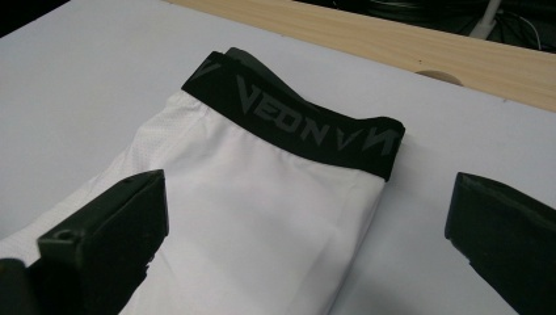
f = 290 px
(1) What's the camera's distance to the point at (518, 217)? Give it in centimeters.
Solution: 6.6
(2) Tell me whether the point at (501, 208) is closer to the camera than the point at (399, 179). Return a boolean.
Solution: true
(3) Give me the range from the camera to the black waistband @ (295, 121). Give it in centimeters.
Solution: 18.4
